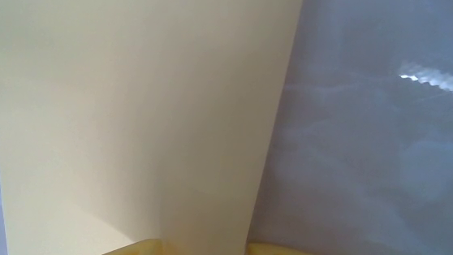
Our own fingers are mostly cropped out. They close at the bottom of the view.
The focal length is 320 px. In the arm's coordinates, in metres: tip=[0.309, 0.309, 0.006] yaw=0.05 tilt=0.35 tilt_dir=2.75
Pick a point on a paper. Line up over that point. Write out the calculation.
Paper: pixel (134, 97)
Going straight down, the gripper lands at: (209, 254)
Error right in the picture ≈ -0.018 m
Error up in the picture ≈ 0.047 m
Picture right, in the arm's axes = (cos(yaw), sin(yaw)) = (cos(0.05), sin(0.05)) = (0.999, 0.050)
Picture up, in the arm's axes = (-sin(yaw), cos(yaw)) = (-0.050, 0.999)
Move = error right × picture right + error up × picture up = -0.018 × (0.999, 0.050) + 0.047 × (-0.050, 0.999) = (-0.020, 0.046) m
Target = tip + move = (0.309, 0.309) + (-0.020, 0.046) = (0.289, 0.355) m
Length of the move = √((-0.020)² + 0.046²) = 0.050 m
Lined up before the move (within 0.02 m)? 0.050 ≥ 0.02, so no
